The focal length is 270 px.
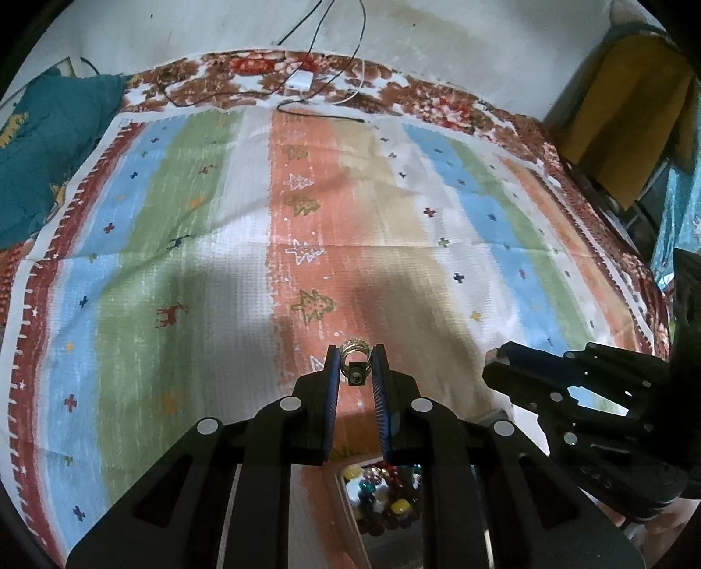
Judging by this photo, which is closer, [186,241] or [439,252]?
[186,241]

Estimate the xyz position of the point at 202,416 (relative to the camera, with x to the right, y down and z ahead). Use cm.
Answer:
(-12.3, 10.1, 17.3)

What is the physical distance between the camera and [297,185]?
35.3cm

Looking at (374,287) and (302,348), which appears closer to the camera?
(302,348)

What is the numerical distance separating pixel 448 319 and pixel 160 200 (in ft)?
1.301

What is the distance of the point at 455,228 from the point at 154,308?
403 millimetres

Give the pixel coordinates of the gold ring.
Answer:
(354, 347)

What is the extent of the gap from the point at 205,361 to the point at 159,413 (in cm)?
6.5

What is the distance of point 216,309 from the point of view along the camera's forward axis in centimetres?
22.9

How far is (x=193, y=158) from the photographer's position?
33.4 centimetres

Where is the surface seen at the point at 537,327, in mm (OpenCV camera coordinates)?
(265, 56, 325)

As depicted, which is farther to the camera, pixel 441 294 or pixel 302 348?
pixel 441 294

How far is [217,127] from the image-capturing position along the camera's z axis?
1.284 feet

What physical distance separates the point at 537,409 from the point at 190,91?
829 mm

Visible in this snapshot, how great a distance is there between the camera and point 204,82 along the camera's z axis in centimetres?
46.9

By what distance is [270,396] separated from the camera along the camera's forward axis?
201 millimetres

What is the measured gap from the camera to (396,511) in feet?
0.512

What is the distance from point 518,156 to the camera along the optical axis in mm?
764
